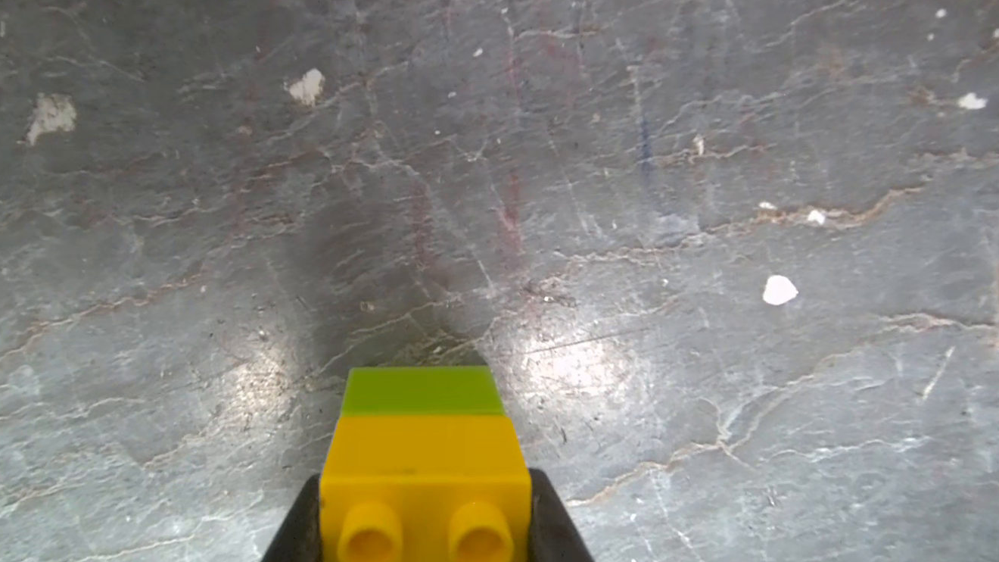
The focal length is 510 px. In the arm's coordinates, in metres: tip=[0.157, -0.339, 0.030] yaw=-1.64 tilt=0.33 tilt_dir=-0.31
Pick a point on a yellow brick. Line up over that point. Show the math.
Yellow brick: pixel (424, 544)
Spot straight below the gripper: (426, 509)
Offset right in the picture: about -0.003 m
Offset up in the picture: about 0.010 m (as if seen from straight overhead; perspective puts the point's pixel below the landing spot)
Picture right, in the arm's axes = (cos(yaw), sin(yaw)) = (cos(-1.64), sin(-1.64)) = (-0.069, -0.998)
Picture up, in the arm's axes = (-sin(yaw), cos(yaw)) = (0.998, -0.069)
Move = offset right * picture right + offset up * picture up = -0.003 * (-0.069, -0.998) + 0.010 * (0.998, -0.069) = (0.010, 0.002) m
Goal = tip + move = (0.157, -0.339) + (0.010, 0.002) = (0.167, -0.337) m
Distance to move = sqrt(0.010^2 + 0.002^2) = 0.010 m
Lined up before the move (within 0.02 m)? 0.010 < 0.02, so yes
